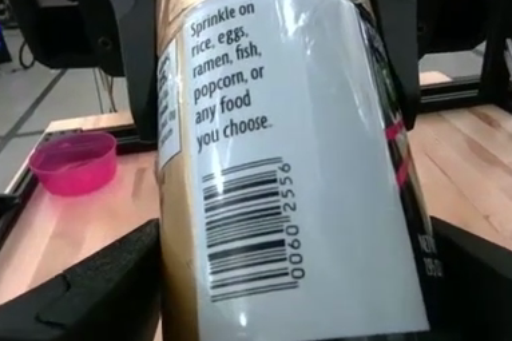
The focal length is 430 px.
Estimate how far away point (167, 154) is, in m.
0.090
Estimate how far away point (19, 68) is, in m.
4.087
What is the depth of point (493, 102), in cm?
70.1
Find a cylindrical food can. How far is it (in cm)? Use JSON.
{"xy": [305, 269], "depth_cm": 6.9}
